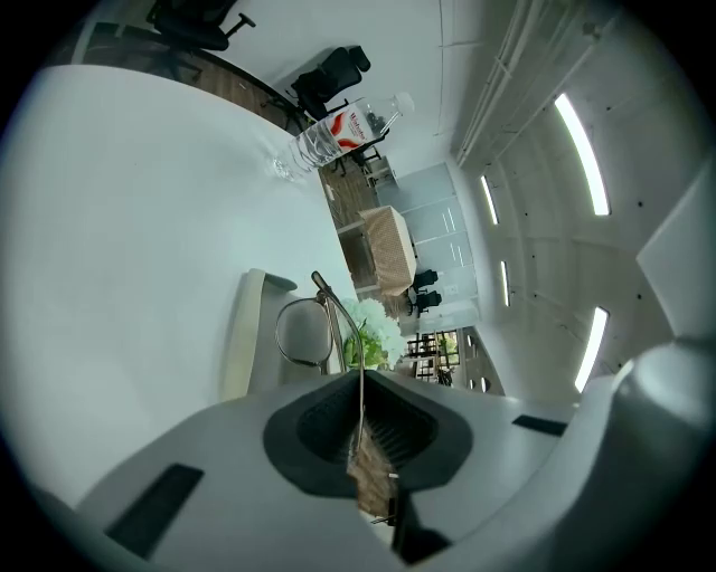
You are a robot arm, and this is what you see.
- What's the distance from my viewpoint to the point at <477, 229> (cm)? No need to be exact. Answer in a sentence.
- The depth of the point at <477, 229> is 408 cm.
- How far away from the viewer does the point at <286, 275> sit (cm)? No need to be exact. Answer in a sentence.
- The distance between the lens and the point at <286, 275> is 23 cm.
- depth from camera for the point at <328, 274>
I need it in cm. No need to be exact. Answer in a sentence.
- In camera coordinates, the point at <328, 274> has a depth of 34 cm.
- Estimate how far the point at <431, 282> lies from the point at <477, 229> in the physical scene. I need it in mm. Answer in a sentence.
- Going straight from the point at <477, 229> to the point at <431, 282> covers 2042 mm.
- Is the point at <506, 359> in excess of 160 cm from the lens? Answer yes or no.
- yes
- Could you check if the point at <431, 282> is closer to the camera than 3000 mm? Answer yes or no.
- no
